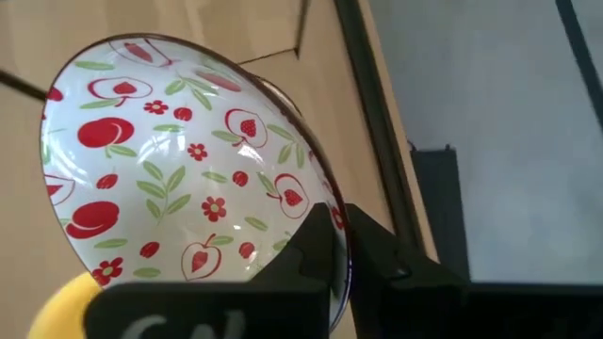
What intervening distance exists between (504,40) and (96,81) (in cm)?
152.0

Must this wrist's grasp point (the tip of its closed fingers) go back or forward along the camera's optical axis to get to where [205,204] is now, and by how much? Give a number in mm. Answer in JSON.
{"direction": "forward", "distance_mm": 34}

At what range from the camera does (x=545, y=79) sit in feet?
4.068

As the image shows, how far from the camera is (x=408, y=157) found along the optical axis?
0.346 m

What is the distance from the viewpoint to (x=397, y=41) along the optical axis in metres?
1.177

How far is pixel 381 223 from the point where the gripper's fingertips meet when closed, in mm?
224

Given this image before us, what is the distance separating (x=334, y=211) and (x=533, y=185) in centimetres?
138.6

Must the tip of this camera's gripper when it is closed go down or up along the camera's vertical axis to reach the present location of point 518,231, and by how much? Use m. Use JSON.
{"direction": "down", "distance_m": 0.222}

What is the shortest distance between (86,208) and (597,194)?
5.429 feet

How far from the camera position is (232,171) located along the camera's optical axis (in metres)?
0.138

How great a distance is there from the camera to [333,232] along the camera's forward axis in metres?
0.086

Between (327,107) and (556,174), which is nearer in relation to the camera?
(327,107)

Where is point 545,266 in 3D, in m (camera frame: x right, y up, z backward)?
(0.926, -0.374, -1.146)

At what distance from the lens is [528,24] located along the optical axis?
4.123 ft

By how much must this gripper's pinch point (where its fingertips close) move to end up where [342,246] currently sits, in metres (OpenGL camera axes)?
(0.002, -0.004, 0.021)

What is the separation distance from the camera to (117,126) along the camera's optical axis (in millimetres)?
133

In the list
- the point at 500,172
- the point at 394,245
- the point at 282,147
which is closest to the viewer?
the point at 394,245

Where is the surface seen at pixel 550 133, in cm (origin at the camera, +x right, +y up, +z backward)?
(99.7, 13.5, -120.6)

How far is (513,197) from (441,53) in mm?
619

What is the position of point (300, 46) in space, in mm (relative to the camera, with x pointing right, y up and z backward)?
(0, 139, -353)

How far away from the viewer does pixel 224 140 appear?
0.439ft

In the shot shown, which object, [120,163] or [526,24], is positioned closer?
[120,163]

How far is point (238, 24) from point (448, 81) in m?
1.067

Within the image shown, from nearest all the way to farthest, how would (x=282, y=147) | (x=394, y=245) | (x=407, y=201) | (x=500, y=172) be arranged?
(x=394, y=245)
(x=282, y=147)
(x=407, y=201)
(x=500, y=172)

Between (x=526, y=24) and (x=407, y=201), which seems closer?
(x=407, y=201)

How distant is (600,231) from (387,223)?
1.406 metres

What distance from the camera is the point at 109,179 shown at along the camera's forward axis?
13.8cm
